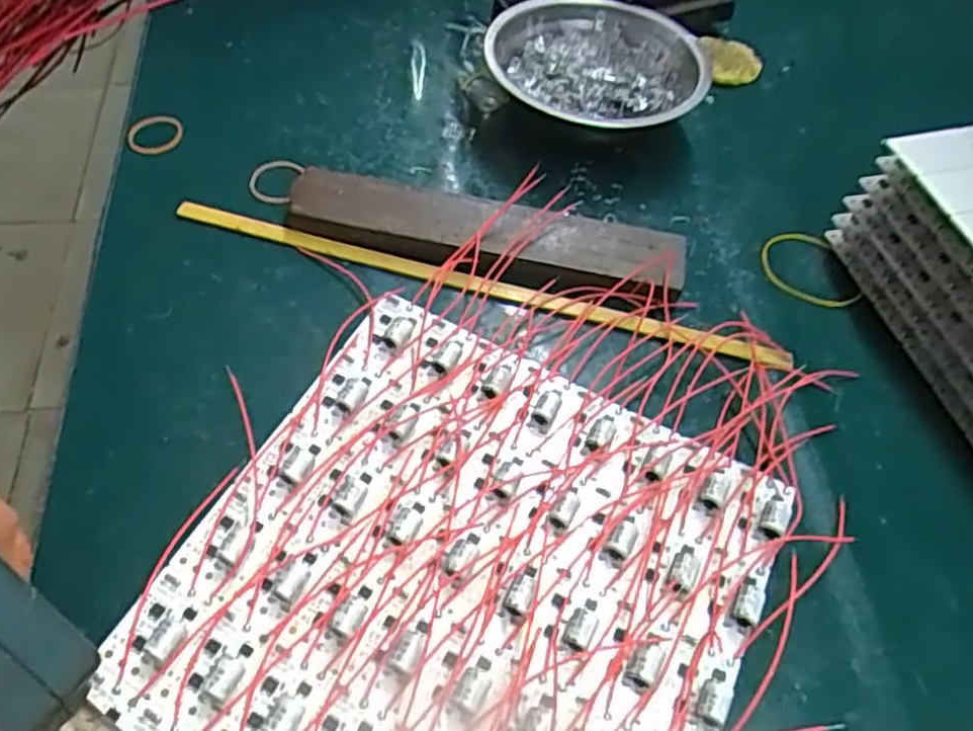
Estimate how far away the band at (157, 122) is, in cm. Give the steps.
Endpoints: (125, 135), (183, 135)
Actual size ≈ 3.3 cm
Apparent size = 183 − 125 = 58 px
Focal length ≈ 750 px
Depth = focal length × actual size ÷ apparent size = 750 × 3.3 ÷ 58 = 42.7 cm
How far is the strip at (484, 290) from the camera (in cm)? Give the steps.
Endpoints: (175, 209), (793, 363)
Actual size ≈ 32.0 cm
Apparent size = √((793 − 175)² + (363 − 209)²) = 637 px
Depth = focal length × actual size ÷ apparent size = 750 × 32.0 ÷ 637 = 37.7 cm
